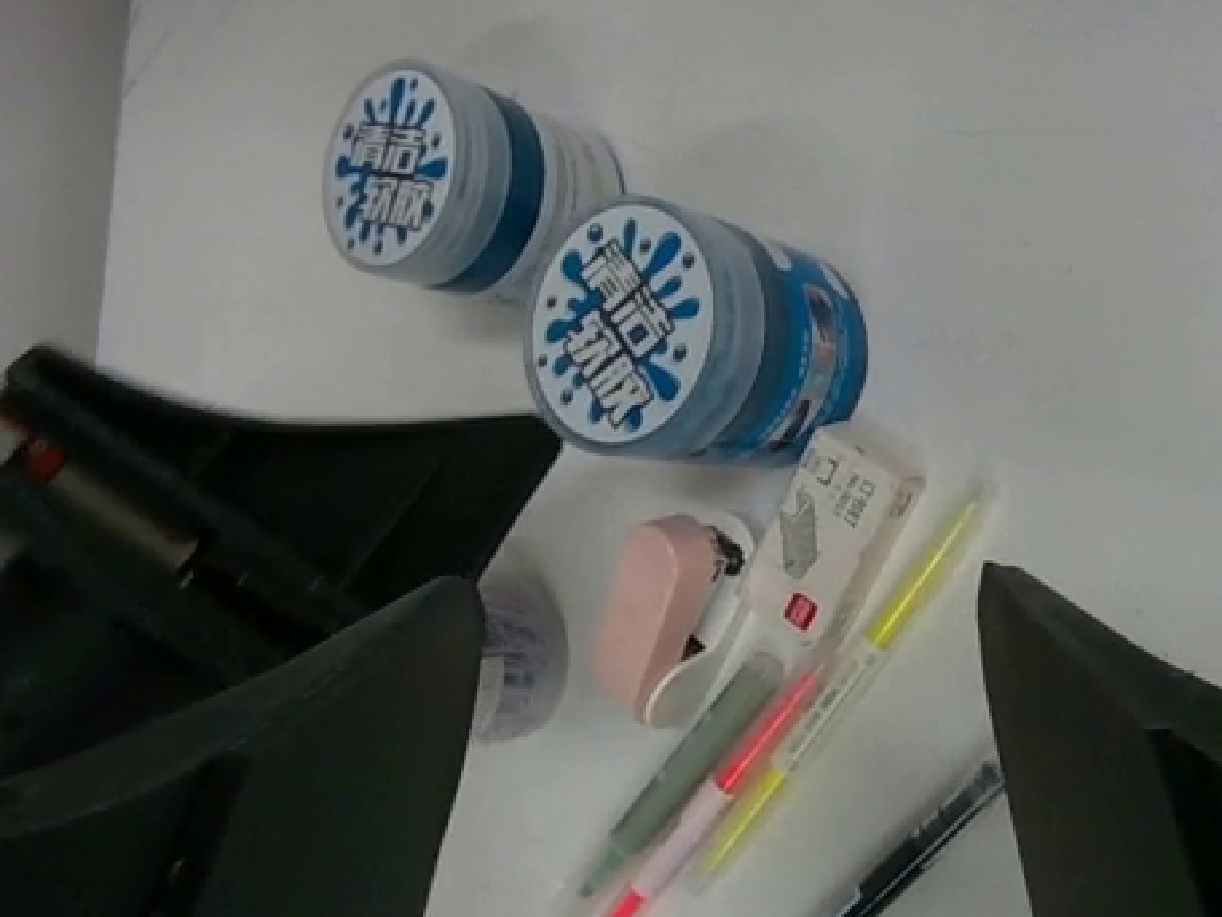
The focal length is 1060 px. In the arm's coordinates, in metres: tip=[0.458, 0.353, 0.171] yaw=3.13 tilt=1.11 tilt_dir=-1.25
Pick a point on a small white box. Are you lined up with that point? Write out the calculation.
Small white box: pixel (853, 492)
Going straight down, the gripper lands at: (1060, 596)
Error right in the picture ≈ -0.049 m
Error up in the picture ≈ 0.028 m
Picture right, in the arm's axes = (cos(yaw), sin(yaw)) = (cos(3.13), sin(3.13)) = (-1.000, 0.012)
Picture up, in the arm's axes = (-sin(yaw), cos(yaw)) = (-0.012, -1.000)
Move = error right · picture right + error up · picture up = -0.049 · (-1.000, 0.012) + 0.028 · (-0.012, -1.000) = (0.049, -0.029) m
Goal = tip + move = (0.458, 0.353) + (0.049, -0.029) = (0.507, 0.324) m
Distance to move = √(0.049² + (-0.029)²) = 0.057 m
Lined up (within 0.02 m)? 0.057 ≥ 0.02, so no
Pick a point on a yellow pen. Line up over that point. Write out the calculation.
Yellow pen: pixel (864, 658)
Going straight down, the gripper lands at: (1060, 596)
Error right in the picture ≈ -0.054 m
Error up in the picture ≈ -0.016 m
Picture right, in the arm's axes = (cos(yaw), sin(yaw)) = (cos(3.13), sin(3.13)) = (-1.000, 0.012)
Picture up, in the arm's axes = (-sin(yaw), cos(yaw)) = (-0.012, -1.000)
Move = error right · picture right + error up · picture up = -0.054 · (-1.000, 0.012) + (-0.016) · (-0.012, -1.000) = (0.054, 0.015) m
Goal = tip + move = (0.458, 0.353) + (0.054, 0.015) = (0.512, 0.368) m
Distance to move = √(0.054² + 0.015²) = 0.056 m
Already lined up (within 0.02 m)? 0.056 ≥ 0.02, so no
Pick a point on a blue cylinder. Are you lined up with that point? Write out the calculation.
Blue cylinder: pixel (687, 336)
Going straight down, the gripper lands at: (1060, 596)
Error right in the picture ≈ -0.059 m
Error up in the picture ≈ 0.060 m
Picture right, in the arm's axes = (cos(yaw), sin(yaw)) = (cos(3.13), sin(3.13)) = (-1.000, 0.012)
Picture up, in the arm's axes = (-sin(yaw), cos(yaw)) = (-0.012, -1.000)
Move = error right · picture right + error up · picture up = -0.059 · (-1.000, 0.012) + 0.060 · (-0.012, -1.000) = (0.058, -0.061) m
Goal = tip + move = (0.458, 0.353) + (0.058, -0.061) = (0.516, 0.292) m
Distance to move = √(0.058² + (-0.061)²) = 0.084 m
Lined up (within 0.02 m)? 0.084 ≥ 0.02, so no
